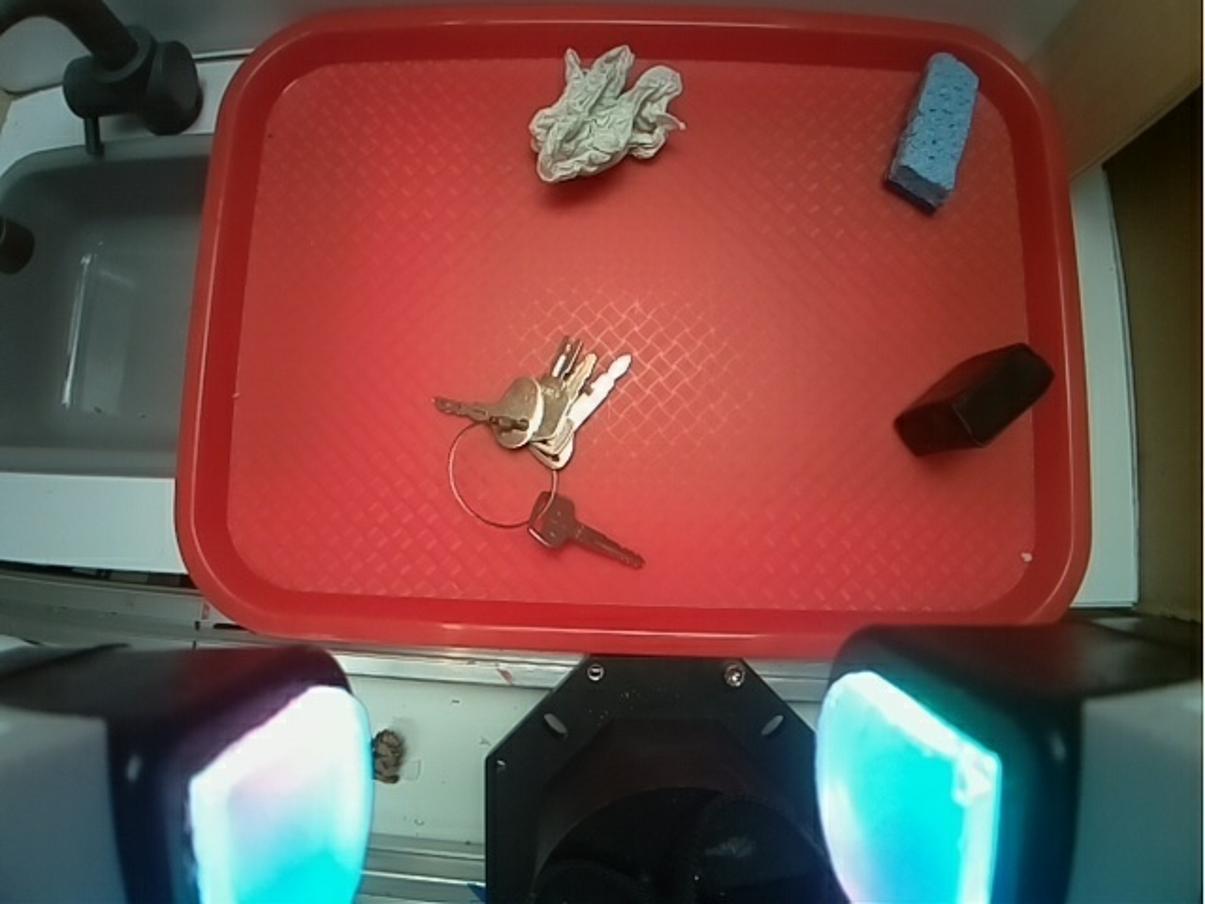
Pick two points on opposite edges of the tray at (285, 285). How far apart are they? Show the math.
Actual size ≈ 42.1 cm
Opposite edges: (192, 319), (1080, 342)
Apparent size = √((1080 - 192)² + (342 - 319)²) = 888 px
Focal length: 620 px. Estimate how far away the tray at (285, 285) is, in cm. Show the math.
Distance = focal length · actual size / apparent size = 620 · 42.1 / 888 = 29.4 cm
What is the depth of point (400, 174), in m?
0.30
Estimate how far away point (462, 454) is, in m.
0.29
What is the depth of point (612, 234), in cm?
29.5
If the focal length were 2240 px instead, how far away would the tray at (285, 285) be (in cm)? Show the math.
Distance = focal length · actual size / apparent size = 2240 · 42.1 / 888 = 106.2 cm
